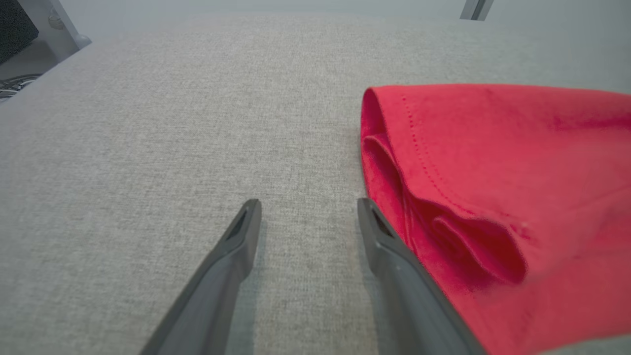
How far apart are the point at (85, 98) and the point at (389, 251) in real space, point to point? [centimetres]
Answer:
24.6 cm
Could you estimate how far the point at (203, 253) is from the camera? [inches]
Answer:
4.1 in
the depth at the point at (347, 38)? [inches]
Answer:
9.2 in
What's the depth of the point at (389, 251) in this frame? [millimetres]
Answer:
76 mm
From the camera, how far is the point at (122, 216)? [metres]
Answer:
0.116 m
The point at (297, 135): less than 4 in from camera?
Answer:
Nope
